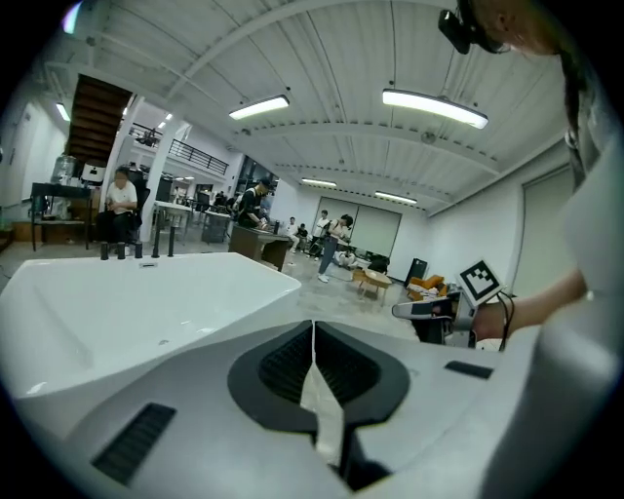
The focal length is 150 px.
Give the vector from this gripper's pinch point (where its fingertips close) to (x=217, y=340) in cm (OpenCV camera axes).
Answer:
(-31.5, 24.9, 28.5)

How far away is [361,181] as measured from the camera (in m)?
4.00

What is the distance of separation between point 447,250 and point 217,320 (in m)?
4.74

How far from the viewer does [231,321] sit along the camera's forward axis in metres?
0.45

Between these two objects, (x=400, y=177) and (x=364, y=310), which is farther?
(x=400, y=177)

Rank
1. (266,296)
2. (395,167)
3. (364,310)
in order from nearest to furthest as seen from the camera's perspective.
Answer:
(266,296), (364,310), (395,167)

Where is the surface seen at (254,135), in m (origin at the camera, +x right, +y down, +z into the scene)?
(-1.308, -2.662, 2.837)

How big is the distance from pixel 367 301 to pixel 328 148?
3473 mm

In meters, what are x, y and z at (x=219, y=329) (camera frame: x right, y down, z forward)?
(-0.294, 0.261, 0.399)

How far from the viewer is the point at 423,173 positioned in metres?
2.76

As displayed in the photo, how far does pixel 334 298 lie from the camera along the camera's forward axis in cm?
236.7

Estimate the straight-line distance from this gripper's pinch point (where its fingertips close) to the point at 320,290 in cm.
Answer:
253.3

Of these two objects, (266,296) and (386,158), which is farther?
(386,158)

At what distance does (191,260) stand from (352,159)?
3.83 metres

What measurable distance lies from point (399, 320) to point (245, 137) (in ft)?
17.53

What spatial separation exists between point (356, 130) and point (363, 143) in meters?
0.62

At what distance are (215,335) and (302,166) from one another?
5.12 m

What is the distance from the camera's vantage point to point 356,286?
342.5cm

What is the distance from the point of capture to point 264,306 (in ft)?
2.05

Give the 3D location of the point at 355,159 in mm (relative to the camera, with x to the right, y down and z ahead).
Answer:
(1100, -2232, 3242)

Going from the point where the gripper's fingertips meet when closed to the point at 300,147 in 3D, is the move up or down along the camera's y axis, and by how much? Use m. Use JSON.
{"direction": "up", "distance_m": 2.648}

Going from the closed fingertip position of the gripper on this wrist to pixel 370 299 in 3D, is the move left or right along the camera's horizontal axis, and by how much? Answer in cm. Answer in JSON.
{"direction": "right", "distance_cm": 115.1}

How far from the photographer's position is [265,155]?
4.13 meters

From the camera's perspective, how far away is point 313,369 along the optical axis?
2.997 ft

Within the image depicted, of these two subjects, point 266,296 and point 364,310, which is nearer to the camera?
point 266,296

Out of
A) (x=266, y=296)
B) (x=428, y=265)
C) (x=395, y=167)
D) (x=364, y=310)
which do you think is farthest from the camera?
(x=428, y=265)

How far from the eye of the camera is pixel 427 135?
1.35 meters
